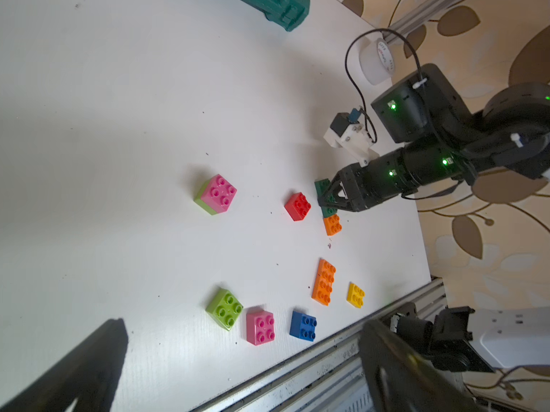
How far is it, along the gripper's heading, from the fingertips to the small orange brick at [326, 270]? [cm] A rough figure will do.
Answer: about 25 cm
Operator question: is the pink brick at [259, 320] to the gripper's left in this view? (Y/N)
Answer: N
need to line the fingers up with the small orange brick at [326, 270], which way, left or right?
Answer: right
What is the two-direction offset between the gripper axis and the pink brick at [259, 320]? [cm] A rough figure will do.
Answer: right 2 cm; down 18 cm
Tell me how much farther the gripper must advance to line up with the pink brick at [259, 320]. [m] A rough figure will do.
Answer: about 0.14 m
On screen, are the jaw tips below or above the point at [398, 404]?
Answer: above
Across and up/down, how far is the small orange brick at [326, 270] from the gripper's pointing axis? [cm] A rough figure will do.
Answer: right 14 cm; down 20 cm
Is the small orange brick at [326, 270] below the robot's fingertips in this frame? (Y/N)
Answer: N
